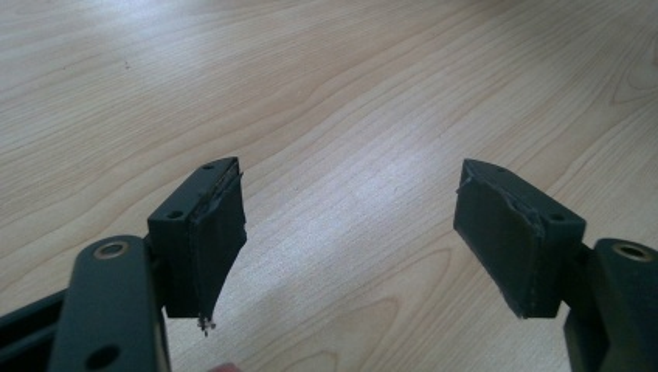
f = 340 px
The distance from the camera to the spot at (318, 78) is 221 millimeters.
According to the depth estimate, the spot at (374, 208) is 178 millimeters from the camera.
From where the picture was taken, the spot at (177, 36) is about 228 millimeters away.
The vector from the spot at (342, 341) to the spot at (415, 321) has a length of 35 millimeters.
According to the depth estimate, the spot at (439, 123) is 212 millimeters from the camera.
